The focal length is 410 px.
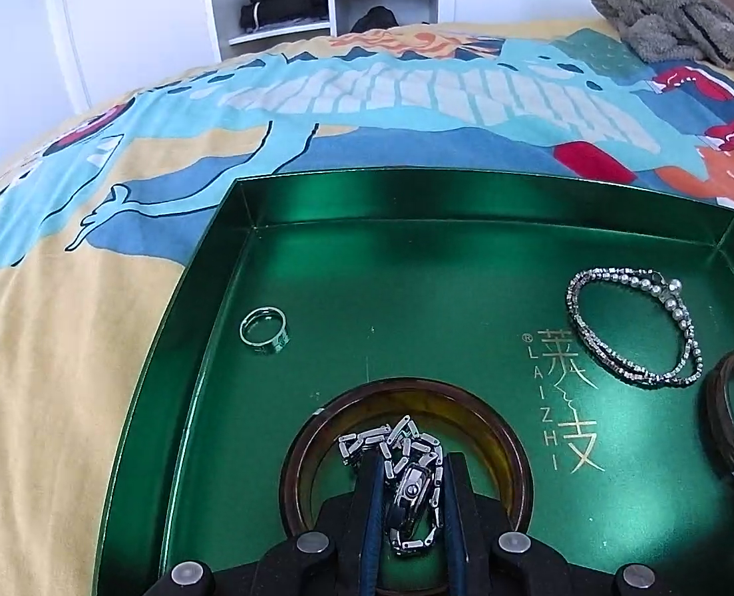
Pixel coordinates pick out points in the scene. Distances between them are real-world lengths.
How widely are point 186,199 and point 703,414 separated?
316 millimetres

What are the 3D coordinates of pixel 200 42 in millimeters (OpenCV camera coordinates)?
(-718, -1093, 1379)

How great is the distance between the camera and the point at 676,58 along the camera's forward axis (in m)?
0.401

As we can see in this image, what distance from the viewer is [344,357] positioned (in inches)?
6.22

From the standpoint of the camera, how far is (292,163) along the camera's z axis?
265 millimetres

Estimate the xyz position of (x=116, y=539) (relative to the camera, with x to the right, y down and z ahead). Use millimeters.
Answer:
(-76, 65, 87)

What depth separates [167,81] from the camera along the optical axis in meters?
0.657

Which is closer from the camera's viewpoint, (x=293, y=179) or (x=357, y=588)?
(x=357, y=588)

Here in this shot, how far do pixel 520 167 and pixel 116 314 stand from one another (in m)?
0.250

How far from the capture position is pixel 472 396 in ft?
0.409

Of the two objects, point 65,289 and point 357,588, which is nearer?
point 357,588

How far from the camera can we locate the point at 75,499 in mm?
120

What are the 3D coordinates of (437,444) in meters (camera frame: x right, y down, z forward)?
(0.021, 0.044, 0.118)

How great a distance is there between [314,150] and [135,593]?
0.272 meters

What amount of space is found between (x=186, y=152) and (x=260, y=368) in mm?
259

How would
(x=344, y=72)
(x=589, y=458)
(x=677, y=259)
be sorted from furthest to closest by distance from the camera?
(x=344, y=72), (x=677, y=259), (x=589, y=458)

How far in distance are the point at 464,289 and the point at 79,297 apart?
216 millimetres

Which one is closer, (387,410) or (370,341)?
(387,410)

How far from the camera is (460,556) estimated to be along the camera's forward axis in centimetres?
7.0

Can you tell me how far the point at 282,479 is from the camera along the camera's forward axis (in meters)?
0.112

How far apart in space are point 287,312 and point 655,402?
159 mm

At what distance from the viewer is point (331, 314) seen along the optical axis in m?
0.173

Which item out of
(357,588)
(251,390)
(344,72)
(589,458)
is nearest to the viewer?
(357,588)
